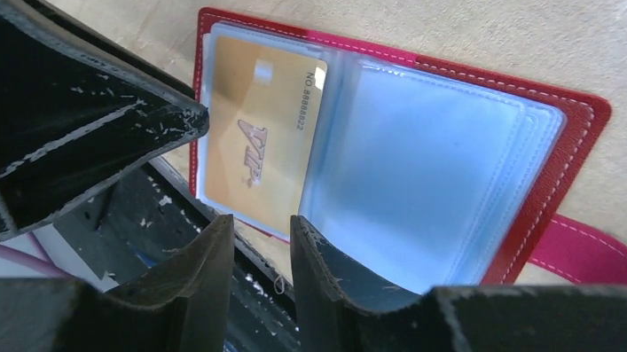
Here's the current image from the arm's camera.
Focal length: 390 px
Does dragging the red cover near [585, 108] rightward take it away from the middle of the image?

yes

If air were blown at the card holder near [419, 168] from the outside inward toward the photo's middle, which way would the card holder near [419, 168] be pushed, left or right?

left

